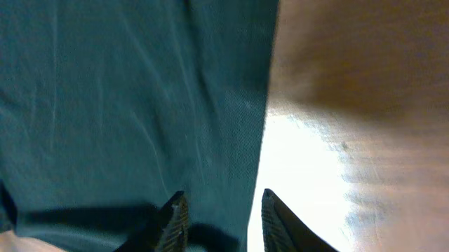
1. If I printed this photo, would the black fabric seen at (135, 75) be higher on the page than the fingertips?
Yes.
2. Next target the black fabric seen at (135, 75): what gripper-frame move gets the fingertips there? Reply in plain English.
Looks like 7.1 cm to the left, 3.1 cm up and 11.0 cm forward.
